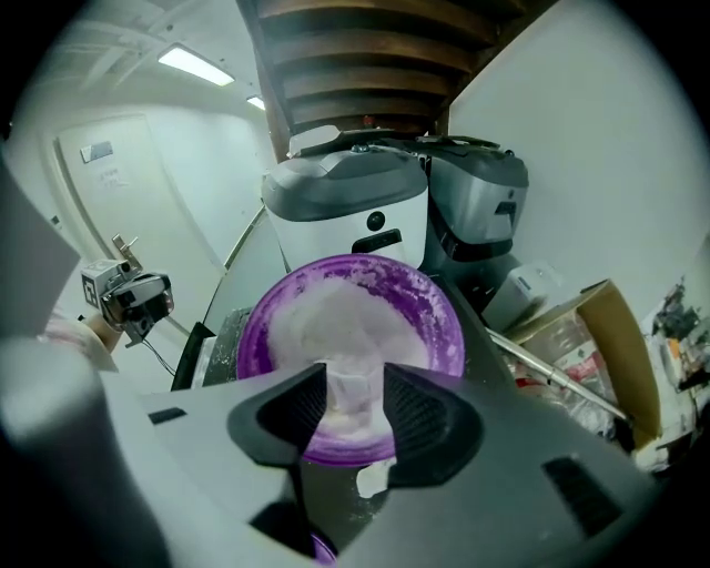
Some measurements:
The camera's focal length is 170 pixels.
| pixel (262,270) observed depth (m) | 1.9 |
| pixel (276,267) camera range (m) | 1.9 |
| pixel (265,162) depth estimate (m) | 3.6 |
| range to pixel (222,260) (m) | 2.0 |
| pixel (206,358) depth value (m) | 0.3 |
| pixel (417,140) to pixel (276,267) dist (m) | 1.8 |
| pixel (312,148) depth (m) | 0.4 |
